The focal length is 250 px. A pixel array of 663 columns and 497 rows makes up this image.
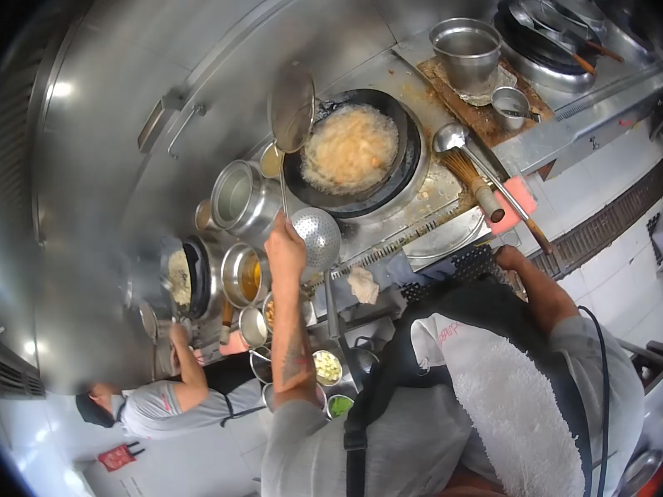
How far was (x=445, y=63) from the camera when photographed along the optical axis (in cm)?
61.7

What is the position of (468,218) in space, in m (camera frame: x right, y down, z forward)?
(0.382, -0.086, 0.634)

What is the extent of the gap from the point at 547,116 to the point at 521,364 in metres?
0.869

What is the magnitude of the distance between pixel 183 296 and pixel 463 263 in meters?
1.671

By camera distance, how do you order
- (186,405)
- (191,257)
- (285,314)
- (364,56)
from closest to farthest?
1. (285,314)
2. (186,405)
3. (364,56)
4. (191,257)

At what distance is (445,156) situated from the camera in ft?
2.431

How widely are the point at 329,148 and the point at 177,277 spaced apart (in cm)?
120.6

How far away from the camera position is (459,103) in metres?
0.691

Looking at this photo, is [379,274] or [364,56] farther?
[364,56]

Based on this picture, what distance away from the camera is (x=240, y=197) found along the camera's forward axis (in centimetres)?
110.9

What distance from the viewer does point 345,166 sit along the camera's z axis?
778 mm

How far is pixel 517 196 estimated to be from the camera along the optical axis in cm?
56.1

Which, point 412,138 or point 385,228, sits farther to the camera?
point 385,228

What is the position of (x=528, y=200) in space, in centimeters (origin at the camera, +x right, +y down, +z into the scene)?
(54.9, -14.1, 54.5)

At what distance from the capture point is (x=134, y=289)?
1.462 metres

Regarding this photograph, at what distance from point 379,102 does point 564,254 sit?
1343 millimetres

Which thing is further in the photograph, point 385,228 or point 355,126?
point 385,228

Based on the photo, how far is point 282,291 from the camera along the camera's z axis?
0.432 meters

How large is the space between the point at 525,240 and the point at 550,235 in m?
0.184

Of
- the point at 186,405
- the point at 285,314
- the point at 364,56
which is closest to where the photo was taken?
the point at 285,314

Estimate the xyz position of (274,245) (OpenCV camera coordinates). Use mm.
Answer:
(-101, -5, 448)

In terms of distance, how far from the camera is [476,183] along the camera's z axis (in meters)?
0.617

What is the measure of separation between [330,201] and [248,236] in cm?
52.5
